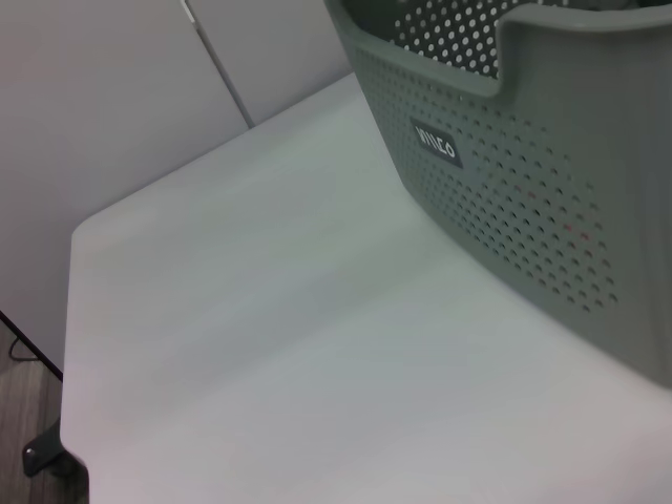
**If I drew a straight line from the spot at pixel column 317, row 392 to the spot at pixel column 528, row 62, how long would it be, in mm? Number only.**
245

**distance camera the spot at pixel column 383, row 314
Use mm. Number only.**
430

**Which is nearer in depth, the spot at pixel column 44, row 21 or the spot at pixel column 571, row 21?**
spot at pixel column 571, row 21

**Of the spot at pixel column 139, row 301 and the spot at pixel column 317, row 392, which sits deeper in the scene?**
spot at pixel column 139, row 301

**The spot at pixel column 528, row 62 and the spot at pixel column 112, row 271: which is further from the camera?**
spot at pixel column 112, row 271

